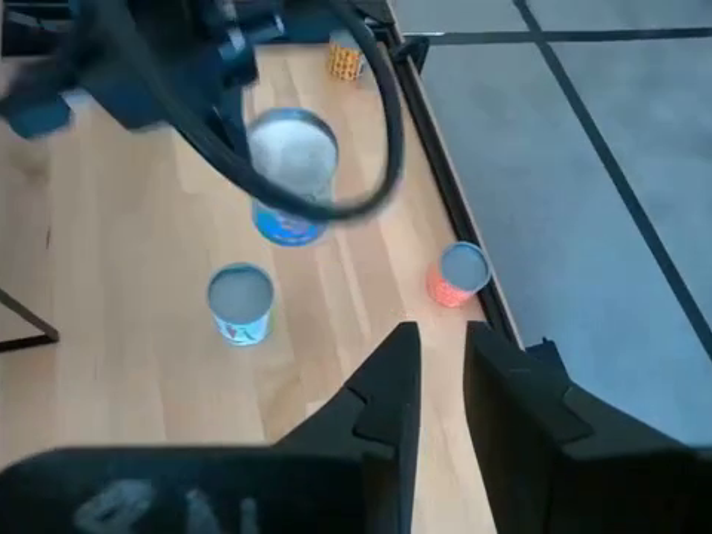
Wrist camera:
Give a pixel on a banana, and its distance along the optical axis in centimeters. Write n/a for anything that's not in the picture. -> n/a
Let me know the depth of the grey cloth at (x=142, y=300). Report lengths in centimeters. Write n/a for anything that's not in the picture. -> n/a
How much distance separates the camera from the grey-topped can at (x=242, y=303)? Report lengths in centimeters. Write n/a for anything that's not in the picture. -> 48.0
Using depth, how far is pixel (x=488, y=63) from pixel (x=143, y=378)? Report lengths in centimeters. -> 204.9
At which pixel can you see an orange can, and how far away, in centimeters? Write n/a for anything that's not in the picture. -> (x=462, y=275), 55.9 centimetres
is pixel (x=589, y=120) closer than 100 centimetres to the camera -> Nope
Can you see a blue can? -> Yep
